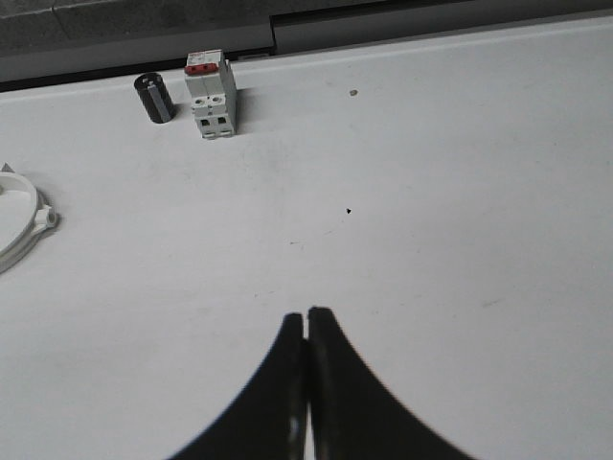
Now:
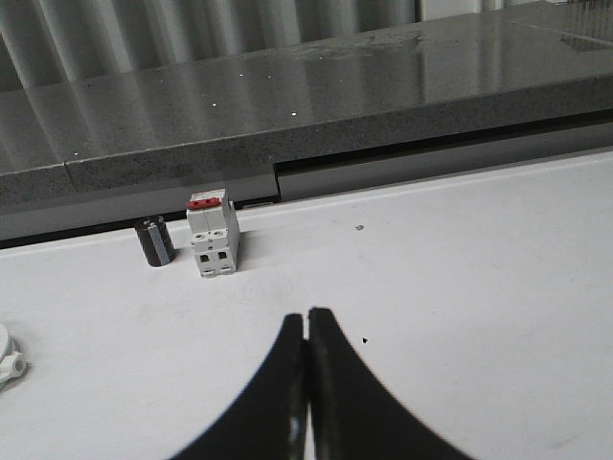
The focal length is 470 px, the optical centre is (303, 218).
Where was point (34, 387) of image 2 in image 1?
[69, 236]
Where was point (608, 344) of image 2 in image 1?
[548, 225]
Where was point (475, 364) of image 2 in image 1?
[436, 236]
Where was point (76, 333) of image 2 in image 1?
[95, 188]
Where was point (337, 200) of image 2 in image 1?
[333, 57]
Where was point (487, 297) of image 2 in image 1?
[458, 175]
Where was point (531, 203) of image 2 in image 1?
[520, 75]
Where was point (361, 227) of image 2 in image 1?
[355, 92]
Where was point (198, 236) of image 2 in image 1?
[198, 101]
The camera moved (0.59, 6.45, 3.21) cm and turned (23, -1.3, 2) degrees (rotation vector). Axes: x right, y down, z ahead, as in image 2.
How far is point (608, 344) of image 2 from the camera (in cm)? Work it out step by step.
Same point in image 1: (548, 225)
Lens distortion: small
Corrected for the turn = (548, 225) rotated by (-23, 1.3, -2) degrees = (588, 417)
Shift in y = 417 - 344 = 73 px
Pixels from centre = 417 - 218 = 199 px
Depth = (focal length × move down - pixels from centre × move ahead) / shift = (470 × 6.45 - 199 × 3.21) / 73 = (3031.5 - 638.79) / 73 = 2392.71 / 73 = 32.8 cm
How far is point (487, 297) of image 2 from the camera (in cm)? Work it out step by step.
Same point in image 1: (458, 175)
Lens distortion: small
Corrected for the turn = (458, 175) rotated by (-23, 1.3, -2) degrees = (479, 363)
Shift in y = 363 - 297 = 66 px
Pixels from centre = 363 - 218 = 145 px
Depth = (focal length × move down - pixels from centre × move ahead) / shift = (470 × 6.45 - 145 × 3.21) / 66 = (3031.5 - 465.45) / 66 = 2566.05 / 66 = 38.9 cm
